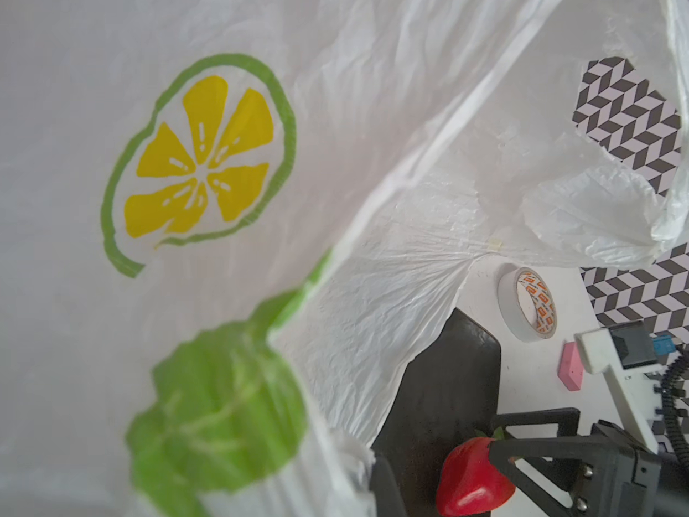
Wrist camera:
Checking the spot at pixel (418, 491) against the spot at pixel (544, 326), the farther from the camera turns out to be the spot at pixel (544, 326).
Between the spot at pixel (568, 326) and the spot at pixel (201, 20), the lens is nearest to the spot at pixel (201, 20).
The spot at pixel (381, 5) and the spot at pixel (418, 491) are 31.3 cm apart.
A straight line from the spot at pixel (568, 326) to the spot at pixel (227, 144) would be 58.4 cm long.
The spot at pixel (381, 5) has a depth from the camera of 9.2 cm.
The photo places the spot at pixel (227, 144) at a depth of 11.6 cm.
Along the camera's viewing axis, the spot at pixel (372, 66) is 9.1 cm out.
